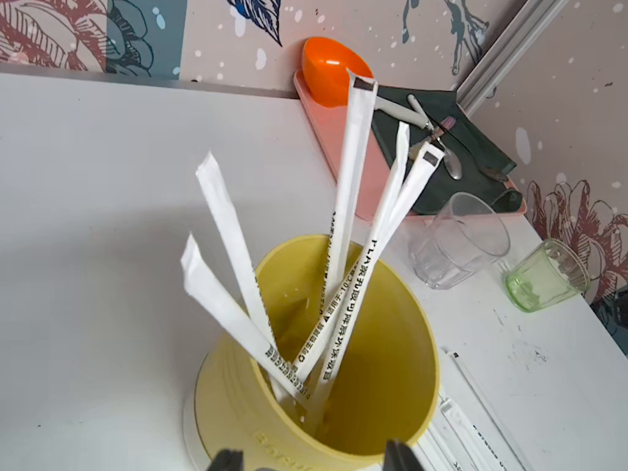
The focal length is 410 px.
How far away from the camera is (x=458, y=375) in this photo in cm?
44.5

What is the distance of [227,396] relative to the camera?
212 millimetres

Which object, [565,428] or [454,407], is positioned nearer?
[454,407]

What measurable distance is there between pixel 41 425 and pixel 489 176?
68.2 centimetres

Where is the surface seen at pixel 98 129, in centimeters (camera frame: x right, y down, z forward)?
(-21.7, -10.0, 41.4)

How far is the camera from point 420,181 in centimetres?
24.2

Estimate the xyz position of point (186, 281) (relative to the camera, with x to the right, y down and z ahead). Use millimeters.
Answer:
(-42, 14, 135)

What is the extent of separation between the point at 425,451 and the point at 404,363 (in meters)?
0.172

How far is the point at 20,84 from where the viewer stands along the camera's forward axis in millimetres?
402

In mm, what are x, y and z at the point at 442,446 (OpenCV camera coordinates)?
(121, 185, 386)

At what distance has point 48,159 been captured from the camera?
371mm

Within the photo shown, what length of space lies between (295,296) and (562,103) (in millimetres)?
670

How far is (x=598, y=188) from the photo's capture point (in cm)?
67.7

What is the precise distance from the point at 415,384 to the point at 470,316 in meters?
0.301

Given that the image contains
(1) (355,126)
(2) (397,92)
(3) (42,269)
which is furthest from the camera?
(2) (397,92)

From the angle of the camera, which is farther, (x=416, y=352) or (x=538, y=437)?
(x=538, y=437)

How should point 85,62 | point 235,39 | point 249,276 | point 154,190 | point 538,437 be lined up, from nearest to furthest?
point 249,276
point 154,190
point 538,437
point 85,62
point 235,39

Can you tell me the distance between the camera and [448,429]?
0.401 metres

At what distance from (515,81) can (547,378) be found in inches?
20.44

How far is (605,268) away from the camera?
684 millimetres

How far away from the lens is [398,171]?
0.770 ft

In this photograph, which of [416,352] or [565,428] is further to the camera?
[565,428]

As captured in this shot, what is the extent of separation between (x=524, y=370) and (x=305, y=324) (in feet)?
1.128
